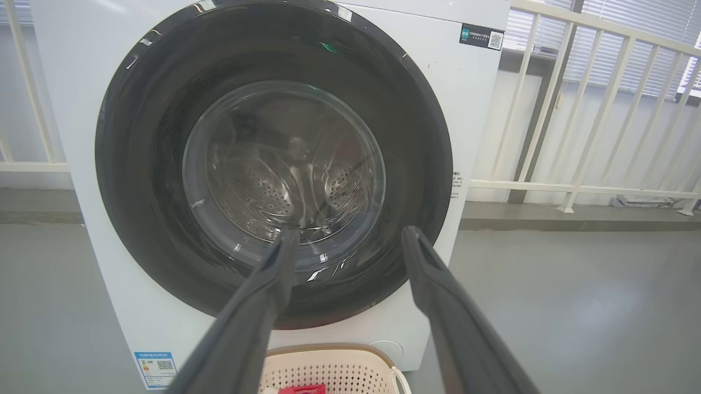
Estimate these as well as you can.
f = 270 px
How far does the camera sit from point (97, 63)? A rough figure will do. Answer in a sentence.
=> Point (97, 63) has a depth from the camera of 31 cm.
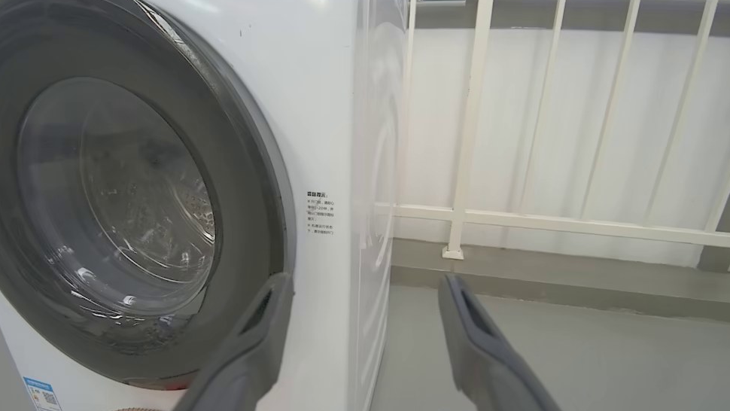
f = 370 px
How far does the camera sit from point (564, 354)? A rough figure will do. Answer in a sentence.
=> Point (564, 354) has a depth from the camera of 94 cm.
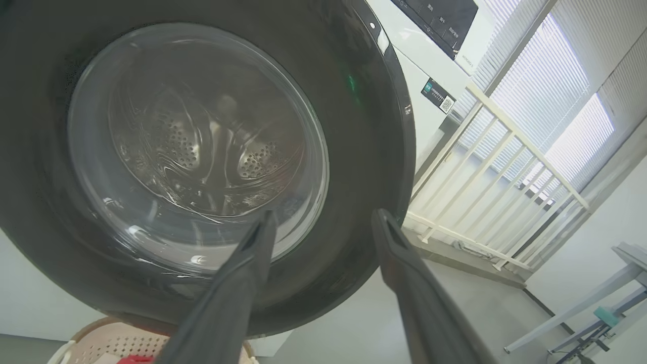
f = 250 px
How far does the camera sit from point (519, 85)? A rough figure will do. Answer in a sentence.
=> Point (519, 85) has a depth from the camera of 153 cm.
